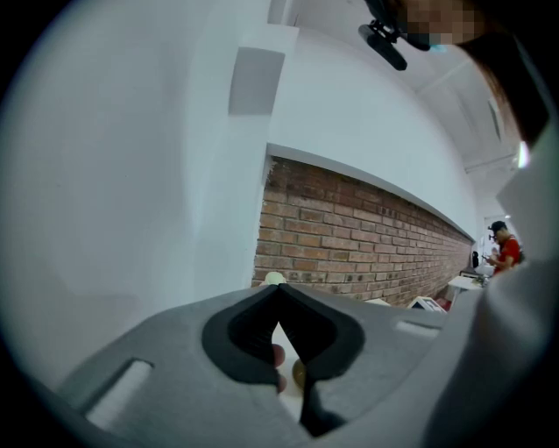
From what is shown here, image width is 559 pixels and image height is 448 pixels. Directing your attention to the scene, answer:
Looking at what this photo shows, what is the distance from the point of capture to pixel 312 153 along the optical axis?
1.474 feet

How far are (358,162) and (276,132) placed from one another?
360 mm

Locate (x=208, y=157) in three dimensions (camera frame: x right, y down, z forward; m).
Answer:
(-0.200, -0.187, 0.319)

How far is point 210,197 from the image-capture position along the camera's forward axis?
13.36 inches

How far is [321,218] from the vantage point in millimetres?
608

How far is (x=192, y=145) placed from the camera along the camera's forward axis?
0.24 m

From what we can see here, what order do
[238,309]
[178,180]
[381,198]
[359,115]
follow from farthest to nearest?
1. [381,198]
2. [359,115]
3. [178,180]
4. [238,309]

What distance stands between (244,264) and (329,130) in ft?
1.94

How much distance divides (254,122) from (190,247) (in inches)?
16.85

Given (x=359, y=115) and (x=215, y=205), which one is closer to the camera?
(x=215, y=205)

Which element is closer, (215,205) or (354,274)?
(215,205)

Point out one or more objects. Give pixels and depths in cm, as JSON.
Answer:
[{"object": "brick wall", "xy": [350, 235], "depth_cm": 63.5}]

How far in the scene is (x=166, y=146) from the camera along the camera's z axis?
0.17m

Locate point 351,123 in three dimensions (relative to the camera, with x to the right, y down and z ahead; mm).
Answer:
(340, -470, 482)

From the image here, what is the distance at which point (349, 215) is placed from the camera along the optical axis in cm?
63.7

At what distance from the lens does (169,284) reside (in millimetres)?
236

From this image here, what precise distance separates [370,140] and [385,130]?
21.4 cm

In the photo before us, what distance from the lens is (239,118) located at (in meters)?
0.35
